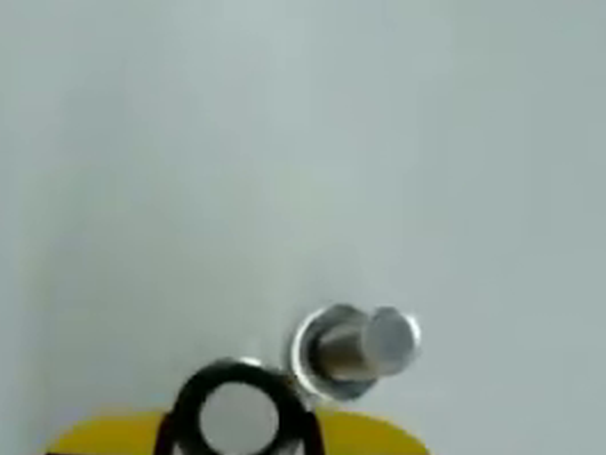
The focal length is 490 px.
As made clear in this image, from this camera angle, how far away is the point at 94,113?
0.647 feet

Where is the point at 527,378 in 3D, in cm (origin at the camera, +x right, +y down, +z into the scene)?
(10.2, 6.7, 19.5)

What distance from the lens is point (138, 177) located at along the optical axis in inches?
7.55

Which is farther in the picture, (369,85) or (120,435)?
(369,85)

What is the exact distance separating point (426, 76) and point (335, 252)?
107 millimetres

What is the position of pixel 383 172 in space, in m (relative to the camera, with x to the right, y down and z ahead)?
(0.036, -0.024, 0.212)

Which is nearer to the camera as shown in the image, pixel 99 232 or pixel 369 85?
pixel 99 232

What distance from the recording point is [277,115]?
21.2 cm

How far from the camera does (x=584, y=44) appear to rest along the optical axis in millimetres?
273

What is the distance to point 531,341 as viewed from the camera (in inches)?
7.88

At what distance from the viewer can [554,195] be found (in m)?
0.227

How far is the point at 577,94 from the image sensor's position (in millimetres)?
254

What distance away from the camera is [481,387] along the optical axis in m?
0.190

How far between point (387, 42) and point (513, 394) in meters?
0.180

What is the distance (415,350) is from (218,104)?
14.0 centimetres

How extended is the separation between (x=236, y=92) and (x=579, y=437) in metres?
0.232

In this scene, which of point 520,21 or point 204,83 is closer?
point 204,83

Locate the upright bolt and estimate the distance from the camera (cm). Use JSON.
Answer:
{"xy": [357, 346], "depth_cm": 12.4}
